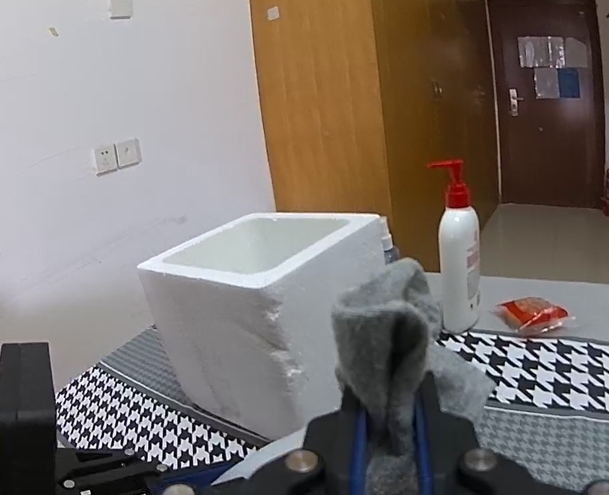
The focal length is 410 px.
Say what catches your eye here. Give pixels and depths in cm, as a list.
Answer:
- grey fluffy cloth (388, 349): 8.9 cm
- red packet (533, 315): 40.7 cm
- open-topped foam box (255, 316): 27.9 cm

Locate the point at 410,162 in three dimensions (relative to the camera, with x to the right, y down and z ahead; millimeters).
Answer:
(453, -378, 1714)

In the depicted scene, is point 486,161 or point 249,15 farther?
point 486,161

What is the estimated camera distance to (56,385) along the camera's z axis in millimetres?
1065

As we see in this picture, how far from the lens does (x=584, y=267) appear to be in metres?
2.071

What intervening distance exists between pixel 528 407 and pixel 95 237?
127.3 cm

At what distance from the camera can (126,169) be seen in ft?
4.194

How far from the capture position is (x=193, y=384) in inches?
15.24

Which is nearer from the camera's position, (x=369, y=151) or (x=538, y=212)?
(x=369, y=151)

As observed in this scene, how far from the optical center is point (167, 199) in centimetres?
142.9

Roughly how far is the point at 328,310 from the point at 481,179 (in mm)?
2995

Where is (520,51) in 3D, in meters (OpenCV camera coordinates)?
(1.874, -1.869, 3.047)

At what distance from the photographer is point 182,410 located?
41.0 centimetres

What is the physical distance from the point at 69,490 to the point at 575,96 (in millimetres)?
3998

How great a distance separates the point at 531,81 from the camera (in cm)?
308.7

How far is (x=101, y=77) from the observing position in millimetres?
1149

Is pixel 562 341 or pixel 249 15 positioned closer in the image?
pixel 562 341
